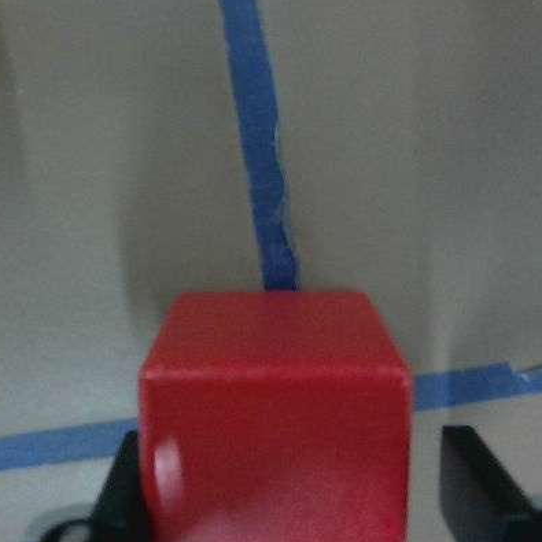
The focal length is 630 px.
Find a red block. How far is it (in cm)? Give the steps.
Position in the image: (276, 394)
Edge pixels: (140, 423), (409, 423)
Size in the image = 409 − 140 = 269 px
Actual size ≈ 4.7 cm
Depth = focal length × actual size ÷ size in the image = 630 × 4.7 ÷ 269 = 11.0 cm
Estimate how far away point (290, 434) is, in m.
0.11
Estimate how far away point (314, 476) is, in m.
0.11
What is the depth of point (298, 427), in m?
0.11
